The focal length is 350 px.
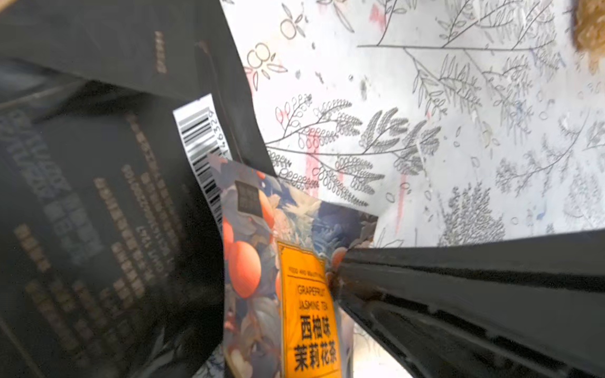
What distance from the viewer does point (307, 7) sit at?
0.13 metres

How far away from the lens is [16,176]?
0.211 ft

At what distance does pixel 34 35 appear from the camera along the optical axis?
0.06m

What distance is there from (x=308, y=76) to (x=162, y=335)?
0.09 metres

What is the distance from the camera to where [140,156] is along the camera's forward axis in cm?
8.5

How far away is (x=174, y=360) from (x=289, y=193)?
59 mm

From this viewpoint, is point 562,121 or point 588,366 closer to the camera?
point 588,366

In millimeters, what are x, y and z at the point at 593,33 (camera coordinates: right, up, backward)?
(176, 88, -252)

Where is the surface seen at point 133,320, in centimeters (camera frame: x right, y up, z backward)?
(-4.1, -3.0, -8.0)

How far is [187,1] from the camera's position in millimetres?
89

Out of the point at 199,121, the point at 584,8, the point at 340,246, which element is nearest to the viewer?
the point at 199,121

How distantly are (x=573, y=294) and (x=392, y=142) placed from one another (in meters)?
0.08

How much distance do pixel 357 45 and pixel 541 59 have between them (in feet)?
0.51

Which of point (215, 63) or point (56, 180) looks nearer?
point (56, 180)

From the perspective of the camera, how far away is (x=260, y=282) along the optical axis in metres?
0.09

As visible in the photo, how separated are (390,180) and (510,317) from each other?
0.236 ft

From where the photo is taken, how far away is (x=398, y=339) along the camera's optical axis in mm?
122

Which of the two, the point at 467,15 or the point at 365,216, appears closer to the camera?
the point at 365,216

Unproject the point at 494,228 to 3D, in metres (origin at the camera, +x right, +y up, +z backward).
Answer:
(0.103, -0.022, -0.209)

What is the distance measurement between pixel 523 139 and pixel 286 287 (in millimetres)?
190

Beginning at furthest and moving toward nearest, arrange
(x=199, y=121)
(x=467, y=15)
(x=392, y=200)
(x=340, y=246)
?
1. (x=467, y=15)
2. (x=392, y=200)
3. (x=340, y=246)
4. (x=199, y=121)

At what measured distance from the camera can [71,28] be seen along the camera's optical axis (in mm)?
69

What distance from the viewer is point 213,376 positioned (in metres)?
0.10
